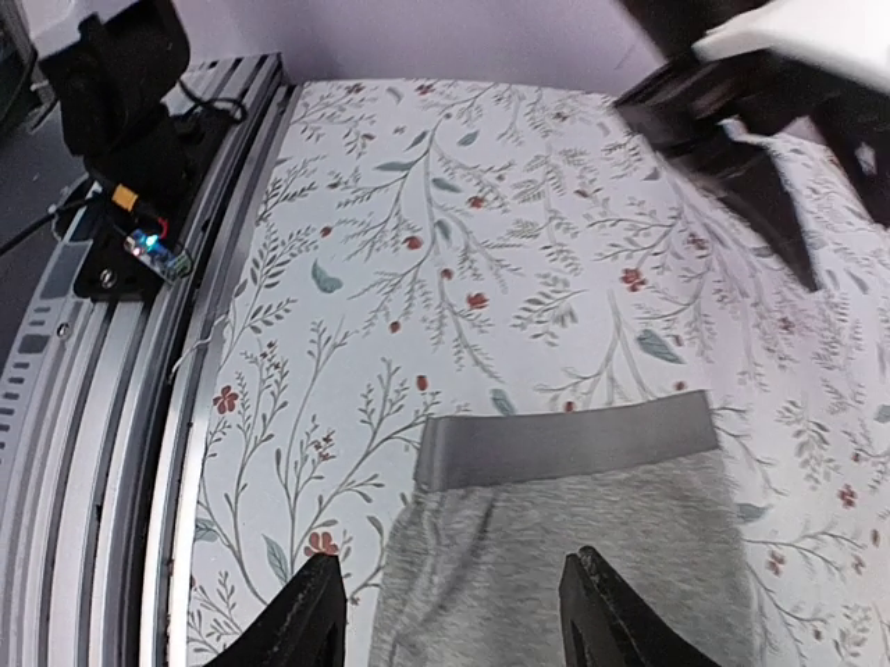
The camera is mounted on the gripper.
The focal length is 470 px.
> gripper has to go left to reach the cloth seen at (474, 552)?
Nope
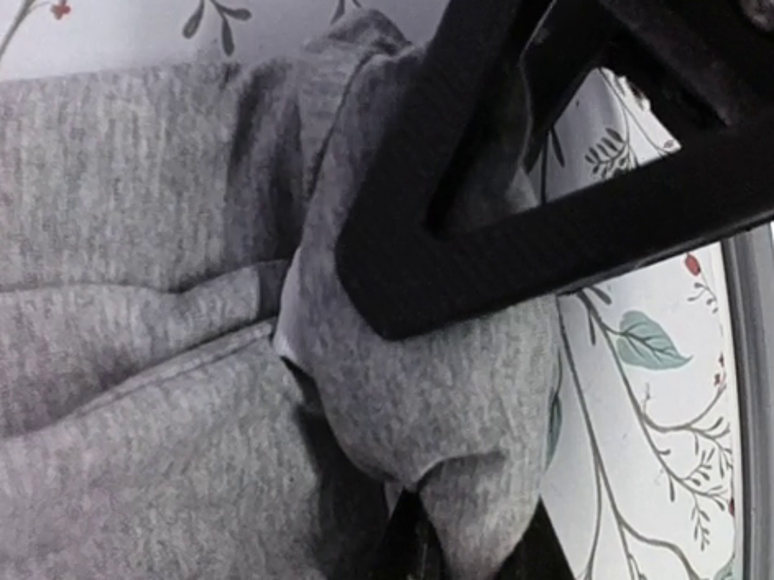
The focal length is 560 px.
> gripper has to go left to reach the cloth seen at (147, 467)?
Yep
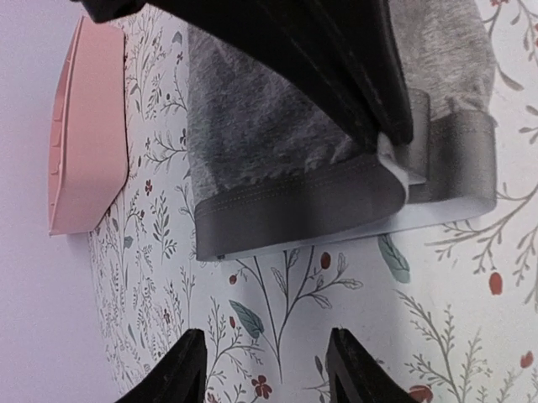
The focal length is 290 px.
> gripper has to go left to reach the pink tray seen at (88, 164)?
Yep
